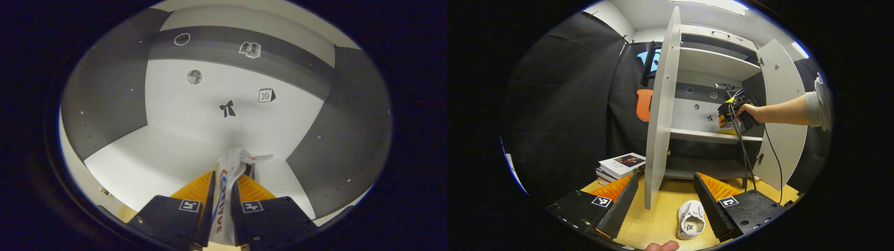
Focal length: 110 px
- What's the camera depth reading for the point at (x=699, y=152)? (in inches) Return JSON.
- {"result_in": 24.5}
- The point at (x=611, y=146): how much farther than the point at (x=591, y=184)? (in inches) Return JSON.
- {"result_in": 17.0}
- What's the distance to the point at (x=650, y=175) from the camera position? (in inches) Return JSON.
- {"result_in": 6.9}
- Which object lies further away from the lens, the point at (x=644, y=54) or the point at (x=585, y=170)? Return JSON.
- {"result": "point at (x=644, y=54)"}
